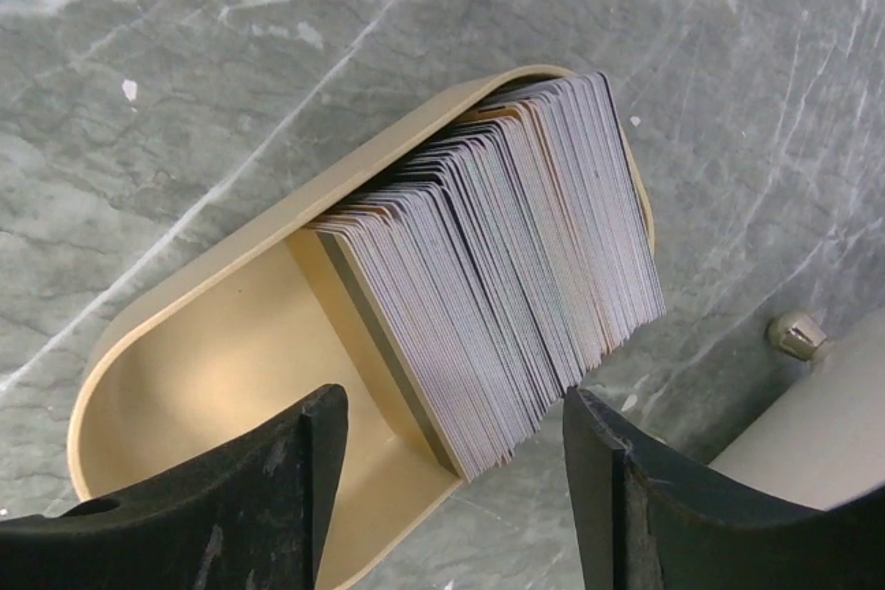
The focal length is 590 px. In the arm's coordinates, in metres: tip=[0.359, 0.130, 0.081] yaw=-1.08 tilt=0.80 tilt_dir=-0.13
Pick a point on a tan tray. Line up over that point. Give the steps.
Tan tray: pixel (221, 344)
Going straight down, the gripper lands at: (426, 381)
Gap right in the picture ~ -0.044 m
Gap up in the picture ~ 0.004 m
Picture right, in the arm's axes = (cos(yaw), sin(yaw)) = (cos(-1.08), sin(-1.08)) = (0.471, -0.882)
Picture up, in the arm's axes = (-sin(yaw), cos(yaw)) = (0.882, 0.471)
Move = gap right * picture right + gap up * picture up = -0.044 * (0.471, -0.882) + 0.004 * (0.882, 0.471) = (-0.017, 0.041) m
Goal = tip + move = (0.359, 0.130) + (-0.017, 0.041) = (0.342, 0.171) m
Length of the move = sqrt((-0.017)**2 + 0.041**2) = 0.044 m
Lined up before the move (within 0.02 m)? 0.044 >= 0.02, so no
